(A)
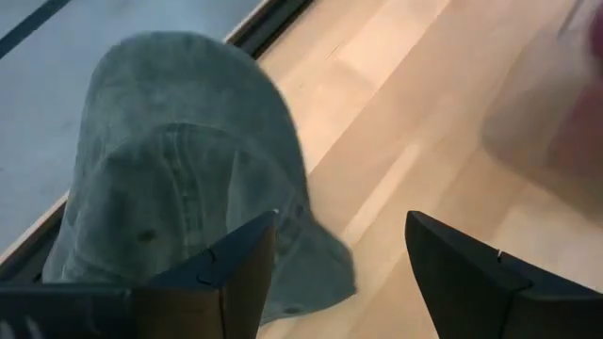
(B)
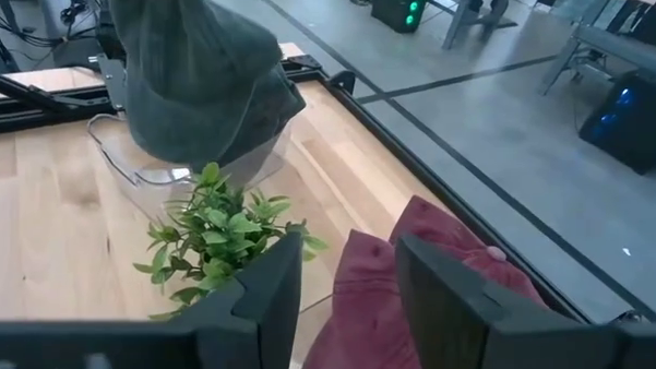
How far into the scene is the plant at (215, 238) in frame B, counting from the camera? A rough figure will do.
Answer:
309 millimeters
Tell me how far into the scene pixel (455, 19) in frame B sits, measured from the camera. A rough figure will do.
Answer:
3342 millimeters
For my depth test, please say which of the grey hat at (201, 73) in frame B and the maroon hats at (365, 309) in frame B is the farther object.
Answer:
The grey hat
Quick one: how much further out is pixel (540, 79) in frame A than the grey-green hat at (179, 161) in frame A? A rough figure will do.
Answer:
103 millimeters
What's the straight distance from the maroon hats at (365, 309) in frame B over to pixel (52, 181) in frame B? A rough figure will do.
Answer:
496 millimeters
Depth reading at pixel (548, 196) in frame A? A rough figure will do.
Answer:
262 millimeters
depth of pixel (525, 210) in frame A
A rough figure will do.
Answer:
257 millimeters
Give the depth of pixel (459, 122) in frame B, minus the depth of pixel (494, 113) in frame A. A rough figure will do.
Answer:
2147 millimeters
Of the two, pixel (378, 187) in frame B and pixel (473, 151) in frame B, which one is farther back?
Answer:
Pixel (473, 151) in frame B
